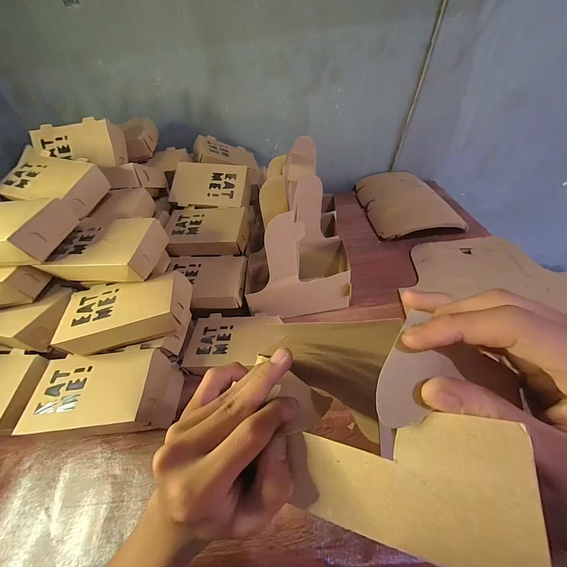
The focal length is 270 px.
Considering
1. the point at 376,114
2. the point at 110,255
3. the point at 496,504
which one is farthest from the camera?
the point at 376,114

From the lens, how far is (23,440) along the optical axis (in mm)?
391

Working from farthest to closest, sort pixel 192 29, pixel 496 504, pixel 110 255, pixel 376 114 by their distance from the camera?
pixel 376 114, pixel 192 29, pixel 110 255, pixel 496 504

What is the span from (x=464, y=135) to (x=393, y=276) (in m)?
0.53

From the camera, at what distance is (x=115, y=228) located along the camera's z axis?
38.5 cm

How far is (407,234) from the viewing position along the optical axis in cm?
62.0

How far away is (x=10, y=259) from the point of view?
324 mm

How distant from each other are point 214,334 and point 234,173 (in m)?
0.32

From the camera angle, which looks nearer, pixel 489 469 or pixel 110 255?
pixel 489 469

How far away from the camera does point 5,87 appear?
2.100ft

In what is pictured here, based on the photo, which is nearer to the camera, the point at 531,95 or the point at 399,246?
the point at 399,246

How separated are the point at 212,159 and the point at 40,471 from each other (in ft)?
2.05

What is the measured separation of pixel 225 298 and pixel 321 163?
1.812 ft

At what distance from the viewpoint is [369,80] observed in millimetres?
669

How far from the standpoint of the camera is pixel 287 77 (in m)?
0.65

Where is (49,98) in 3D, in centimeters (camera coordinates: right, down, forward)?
(-59.3, -46.8, 67.7)

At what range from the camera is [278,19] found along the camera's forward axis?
0.58m

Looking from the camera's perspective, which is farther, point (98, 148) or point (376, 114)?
point (376, 114)

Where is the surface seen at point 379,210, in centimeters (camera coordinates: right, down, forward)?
(24.8, -18.8, 69.0)

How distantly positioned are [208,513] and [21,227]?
36.9 centimetres

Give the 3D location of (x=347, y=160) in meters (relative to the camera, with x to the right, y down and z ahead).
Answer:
(0.189, -0.359, 0.784)

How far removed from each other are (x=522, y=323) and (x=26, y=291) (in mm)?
504

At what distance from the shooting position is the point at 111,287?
0.38 meters
